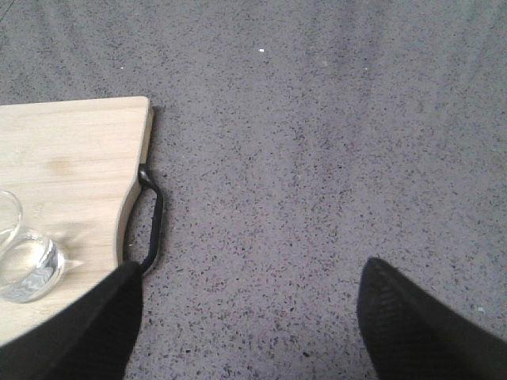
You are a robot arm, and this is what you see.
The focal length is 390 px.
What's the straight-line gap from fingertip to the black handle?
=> 21.2 cm
